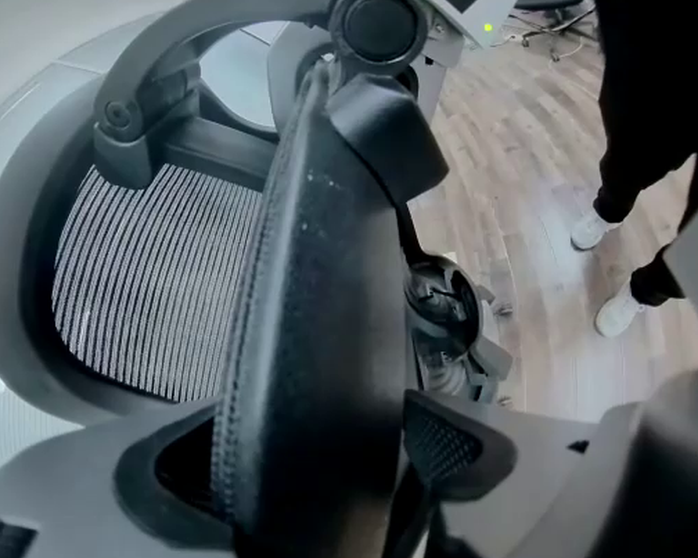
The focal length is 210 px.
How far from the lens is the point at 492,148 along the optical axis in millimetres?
1031

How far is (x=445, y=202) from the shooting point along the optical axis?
1.18m

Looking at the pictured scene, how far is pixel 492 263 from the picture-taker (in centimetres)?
90.2

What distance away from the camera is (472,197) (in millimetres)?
1060

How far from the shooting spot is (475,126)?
113.8 cm

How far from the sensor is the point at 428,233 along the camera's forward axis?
1.21 m

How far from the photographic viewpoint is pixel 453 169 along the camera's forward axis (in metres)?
1.19

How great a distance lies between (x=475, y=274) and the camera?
0.94 metres
